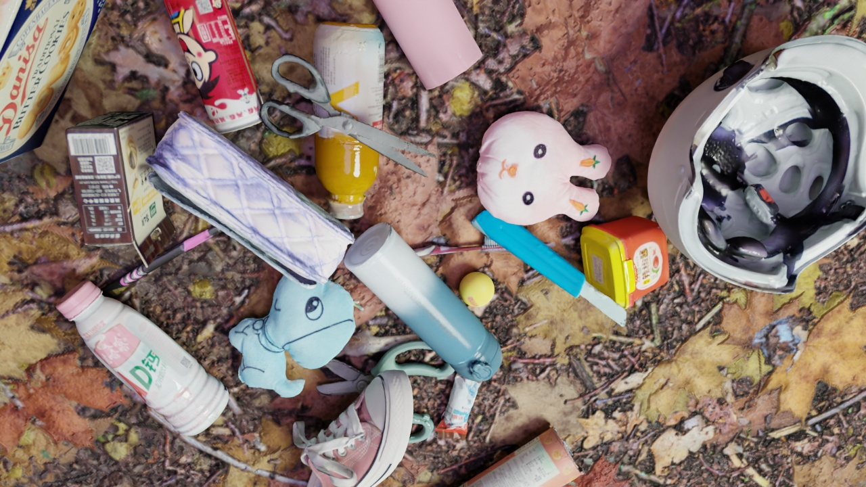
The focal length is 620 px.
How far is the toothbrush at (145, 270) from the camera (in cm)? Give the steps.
Edge pixels: (64, 317), (215, 227)
Real size across the view ≈ 18.6 cm
Apparent size = √((215 − 64)² + (317 − 227)²) = 176 px
Distance from the camera = focal length × real size / apparent size = 620 × 18.6 / 176 = 65.5 cm
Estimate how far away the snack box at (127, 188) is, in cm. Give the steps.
Edge pixels: (115, 111), (144, 265)
Real size across the view ≈ 14.6 cm
Apparent size = √((144 − 115)² + (265 − 111)²) = 157 px
Distance from the camera = focal length × real size / apparent size = 620 × 14.6 / 157 = 57.7 cm
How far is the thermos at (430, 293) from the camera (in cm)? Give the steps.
Edge pixels: (359, 236), (496, 373)
Real size across the view ≈ 21.3 cm
Apparent size = √((496 − 359)² + (373 − 236)²) = 194 px
Distance from the camera = focal length × real size / apparent size = 620 × 21.3 / 194 = 68.1 cm
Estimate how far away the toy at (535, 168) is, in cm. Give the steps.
Edge pixels: (476, 168), (610, 168)
Real size across the view ≈ 14.7 cm
Apparent size = 610 − 476 = 134 px
Distance from the camera = focal length × real size / apparent size = 620 × 14.7 / 134 = 68.0 cm
